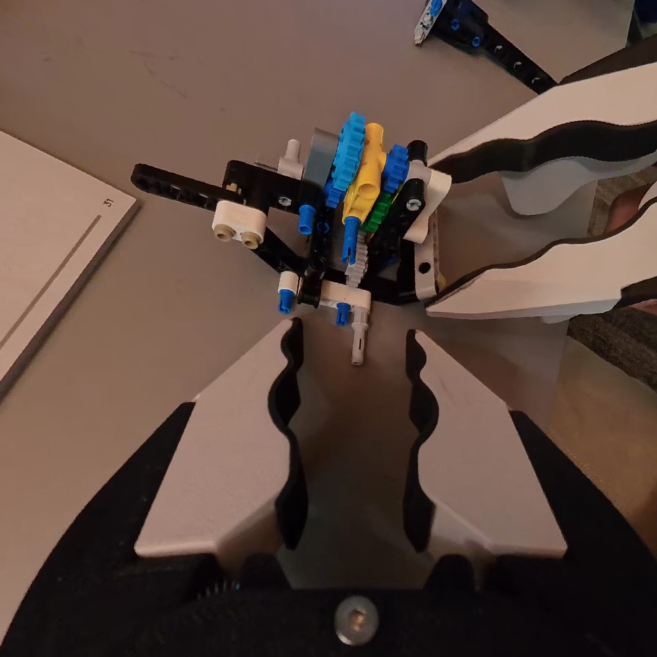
Distance of the pale grey axle at x=359, y=335 from the lens?
A. 15.8 cm
B. 10.2 cm
C. 24.5 cm
A
camera to the point at x=189, y=232 distance pls
A. 23.9 cm
B. 16.0 cm
C. 35.8 cm
B
Is the lego assembly at x=351, y=210 less than 7 cm away from where the picture was taken?
A. No
B. Yes
A
Tell me how far into the scene the point at x=580, y=47 sits, measured from the camera.
A. 15.2 cm
B. 4.2 cm
C. 29.1 cm
D. 8.0 cm
C
